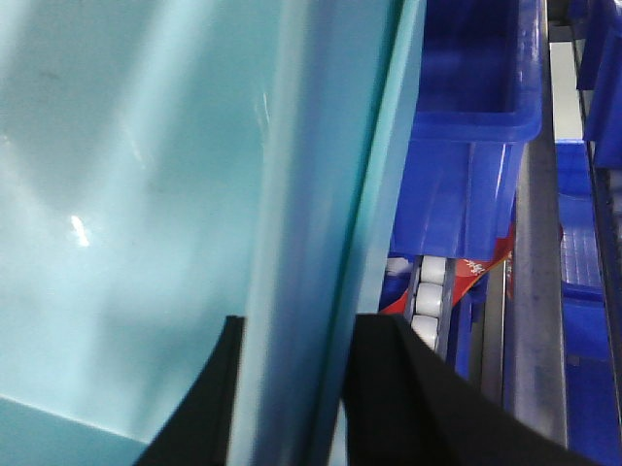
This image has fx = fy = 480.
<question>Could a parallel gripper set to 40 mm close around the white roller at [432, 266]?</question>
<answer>yes</answer>
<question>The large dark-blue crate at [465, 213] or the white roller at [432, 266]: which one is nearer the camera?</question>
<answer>Of the two, the large dark-blue crate at [465, 213] and the white roller at [432, 266], the one nearest the camera is the large dark-blue crate.</answer>
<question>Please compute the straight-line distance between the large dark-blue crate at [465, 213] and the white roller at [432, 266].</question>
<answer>In the real scene, the large dark-blue crate at [465, 213] and the white roller at [432, 266] are separated by 110 mm, point to point.</answer>
